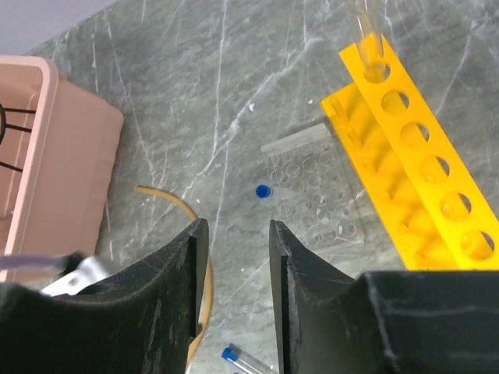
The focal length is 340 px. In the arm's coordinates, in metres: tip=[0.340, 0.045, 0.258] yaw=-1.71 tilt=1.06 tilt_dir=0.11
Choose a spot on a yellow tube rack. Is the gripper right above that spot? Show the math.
Yellow tube rack: at (446, 233)
Spot straight below the gripper: (336, 231)
Offset right in the image ≈ 0.098 m
Offset up in the image ≈ -0.002 m
Image right, in the arm's axes = (cos(yaw), sin(yaw)) = (cos(-1.71), sin(-1.71)) = (-0.139, -0.990)
Image up, in the arm's axes = (-sin(yaw), cos(yaw)) = (0.990, -0.139)
Move = offset right × image right + offset up × image up = 0.098 × (-0.139, -0.990) + (-0.002) × (0.990, -0.139) = (-0.016, -0.097) m
New position = tip + move = (0.340, 0.045) + (-0.016, -0.097) = (0.324, -0.052) m
Distance to move = √((-0.016)² + (-0.097)²) = 0.098 m
Lined up (within 0.02 m)? 0.098 ≥ 0.02, so no
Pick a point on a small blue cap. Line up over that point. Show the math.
Small blue cap: at (230, 356)
Spot straight below the gripper: (336, 231)
Offset right in the image ≈ -0.129 m
Offset up in the image ≈ -0.149 m
Image right, in the arm's axes = (cos(yaw), sin(yaw)) = (cos(-1.71), sin(-1.71)) = (-0.139, -0.990)
Image up, in the arm's axes = (-sin(yaw), cos(yaw)) = (0.990, -0.139)
Move = offset right × image right + offset up × image up = -0.129 × (-0.139, -0.990) + (-0.149) × (0.990, -0.139) = (-0.130, 0.148) m
New position = tip + move = (0.340, 0.045) + (-0.130, 0.148) = (0.210, 0.193) m
Distance to move = √((-0.130)² + 0.148²) = 0.197 m
Lined up before the move (within 0.02 m)? 0.197 ≥ 0.02, so no
